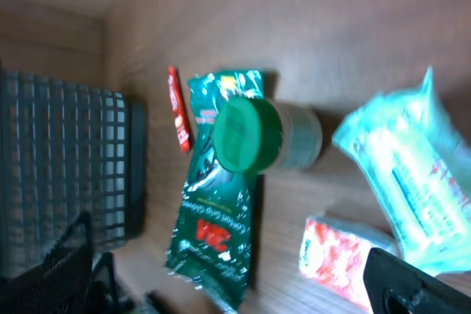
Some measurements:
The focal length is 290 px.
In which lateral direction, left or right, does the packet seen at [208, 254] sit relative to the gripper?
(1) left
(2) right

1

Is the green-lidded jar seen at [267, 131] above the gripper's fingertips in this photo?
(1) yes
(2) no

1

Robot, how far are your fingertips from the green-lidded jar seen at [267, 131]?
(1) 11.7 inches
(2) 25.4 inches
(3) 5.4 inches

3

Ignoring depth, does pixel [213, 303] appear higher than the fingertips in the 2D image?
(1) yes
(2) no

2

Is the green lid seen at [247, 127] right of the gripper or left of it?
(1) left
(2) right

2

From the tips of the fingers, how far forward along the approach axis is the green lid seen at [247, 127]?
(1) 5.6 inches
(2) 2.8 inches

1

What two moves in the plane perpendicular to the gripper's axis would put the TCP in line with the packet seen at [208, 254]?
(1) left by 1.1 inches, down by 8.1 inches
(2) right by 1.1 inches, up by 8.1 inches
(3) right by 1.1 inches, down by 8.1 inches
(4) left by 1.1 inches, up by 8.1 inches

1

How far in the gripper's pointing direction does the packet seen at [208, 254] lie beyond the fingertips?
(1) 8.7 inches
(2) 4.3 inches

1

